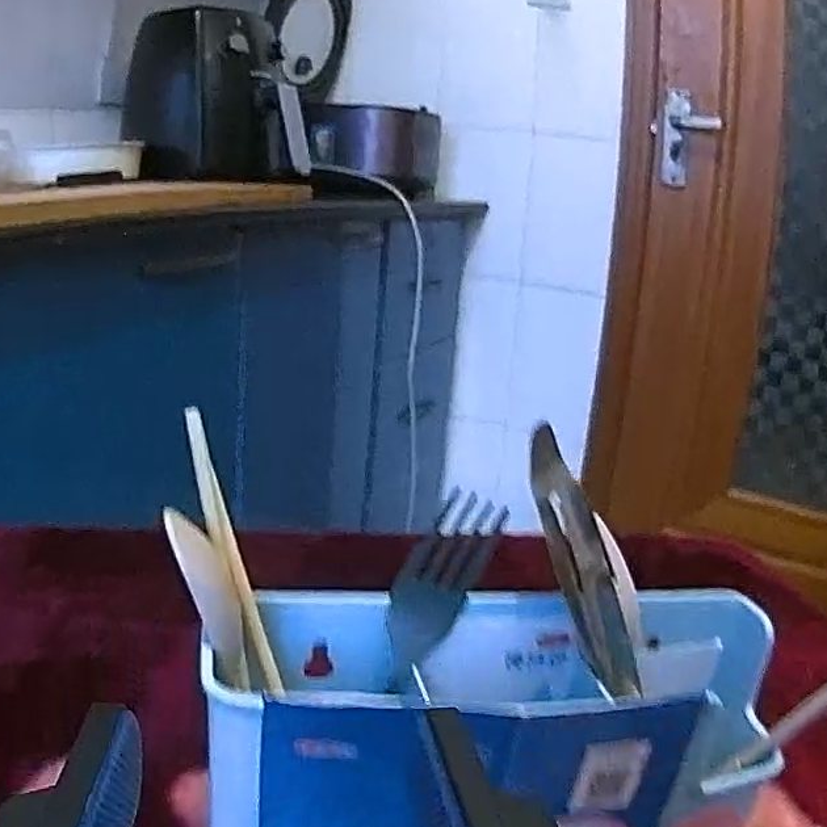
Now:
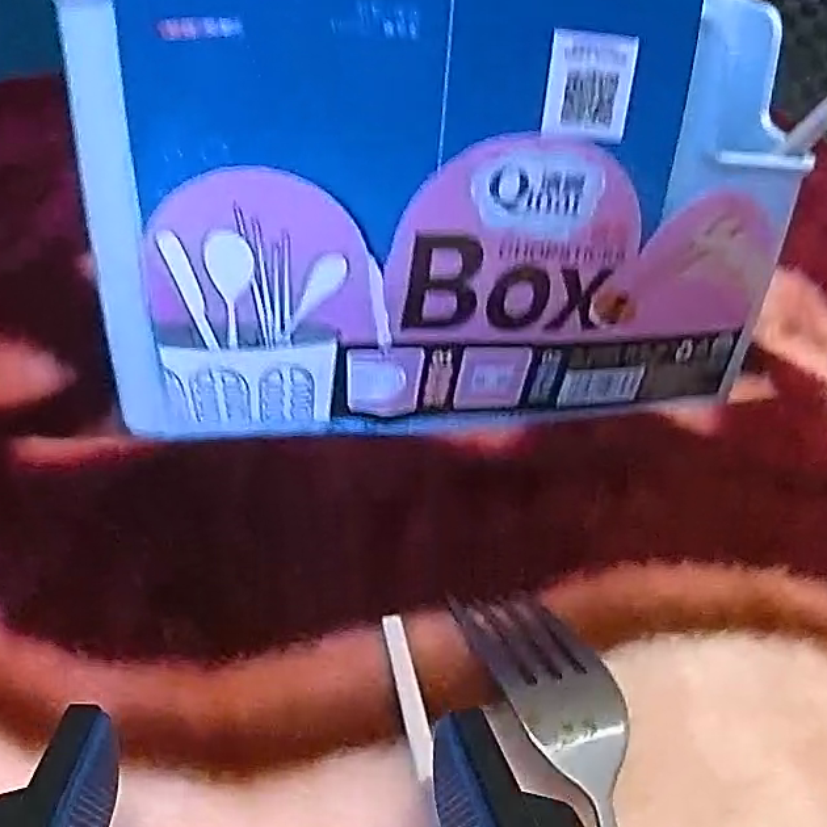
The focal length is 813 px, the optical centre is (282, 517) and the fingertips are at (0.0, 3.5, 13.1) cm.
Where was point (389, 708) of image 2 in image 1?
out of view
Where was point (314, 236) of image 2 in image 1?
out of view
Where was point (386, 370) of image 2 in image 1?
out of view
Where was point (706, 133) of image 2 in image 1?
[696, 770]
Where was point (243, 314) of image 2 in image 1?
out of view
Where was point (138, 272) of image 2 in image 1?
out of view
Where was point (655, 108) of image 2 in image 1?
[655, 780]
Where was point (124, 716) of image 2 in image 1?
out of view
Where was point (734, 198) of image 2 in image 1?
[712, 816]
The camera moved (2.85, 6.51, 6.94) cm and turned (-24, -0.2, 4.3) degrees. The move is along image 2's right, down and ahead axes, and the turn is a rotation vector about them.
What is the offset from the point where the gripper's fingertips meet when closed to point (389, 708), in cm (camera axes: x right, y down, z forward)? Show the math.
Match in image 1: out of view, so can't triangulate
Depth ≈ 15.2 cm
Right of the camera = (x − centre x) × depth ÷ focal length = (389 − 282) × 15.2 ÷ 813 = 2.0 cm
Down from the camera = (y − centre y) × depth ÷ focal length = (708 − 517) × 15.2 ÷ 813 = 3.6 cm
From the fingertips = (right, down, depth) − fingertips = (2.0, 3.6, 15.2) − (0.0, 3.5, 13.1) = (2.0, 0.1, 2.1) cm
Between the fingers? no
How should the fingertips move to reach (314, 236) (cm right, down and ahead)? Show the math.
Match in image 1: out of view, so can't triangulate
Depth ≈ 16.5 cm
Right of the camera ≈ 0.7 cm
Down from the camera ≈ -5.9 cm
From the fingertips = (right, down, depth) − fingertips = (0.7, -5.9, 16.5) − (0.0, 3.5, 13.1) = (0.7, -9.4, 3.4) cm
Between the fingers? no
